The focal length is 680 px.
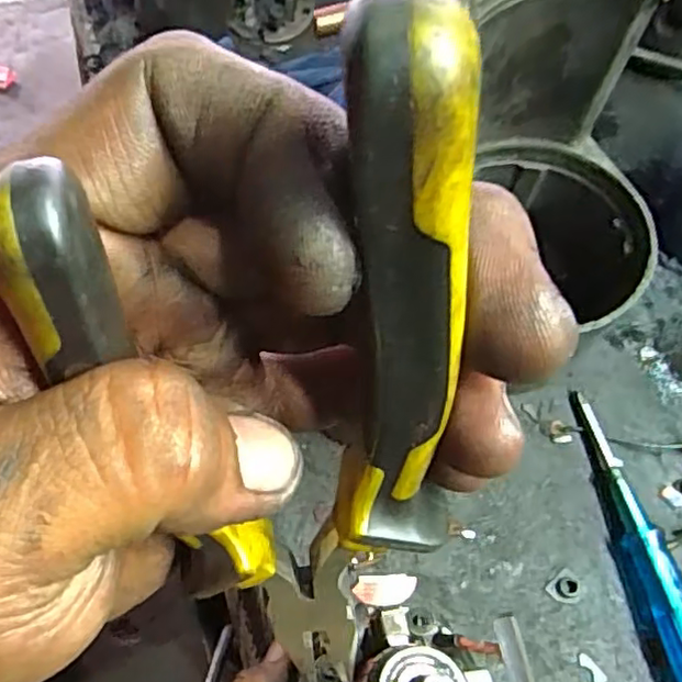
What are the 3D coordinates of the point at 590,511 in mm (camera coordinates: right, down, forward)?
(149, 109, 432)

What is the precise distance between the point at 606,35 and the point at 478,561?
0.271 metres

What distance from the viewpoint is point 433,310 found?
9.9cm

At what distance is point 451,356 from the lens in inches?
4.22

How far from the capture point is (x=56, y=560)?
3.48 inches

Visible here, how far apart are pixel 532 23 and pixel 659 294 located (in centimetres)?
32.2

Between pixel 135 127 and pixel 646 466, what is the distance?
16.74 inches

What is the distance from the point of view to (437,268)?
0.308 ft

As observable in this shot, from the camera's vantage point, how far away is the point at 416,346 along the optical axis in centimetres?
10.4

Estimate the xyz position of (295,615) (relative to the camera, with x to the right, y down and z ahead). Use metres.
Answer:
(-0.012, 0.074, 0.170)

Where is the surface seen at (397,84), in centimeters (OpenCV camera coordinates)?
(0.5, -2.5, 7.9)

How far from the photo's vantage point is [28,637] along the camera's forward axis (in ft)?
0.306

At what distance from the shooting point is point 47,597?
9.3cm

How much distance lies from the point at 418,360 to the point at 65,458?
5.4 cm

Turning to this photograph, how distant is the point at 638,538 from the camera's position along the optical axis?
40.3cm

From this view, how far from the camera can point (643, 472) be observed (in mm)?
447
